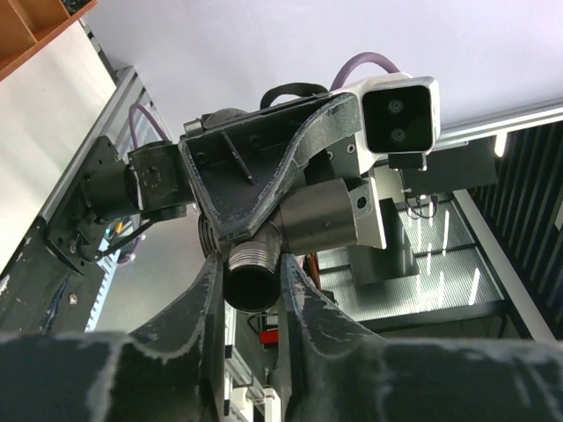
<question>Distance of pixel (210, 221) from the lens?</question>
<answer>145 mm</answer>
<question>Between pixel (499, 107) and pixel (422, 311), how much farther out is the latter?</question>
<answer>3367 mm</answer>
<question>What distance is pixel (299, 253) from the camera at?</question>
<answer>160 mm</answer>
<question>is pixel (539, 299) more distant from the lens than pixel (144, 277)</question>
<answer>yes</answer>
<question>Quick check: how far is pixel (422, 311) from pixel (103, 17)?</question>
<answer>4196 mm</answer>
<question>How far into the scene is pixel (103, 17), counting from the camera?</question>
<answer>600 mm</answer>
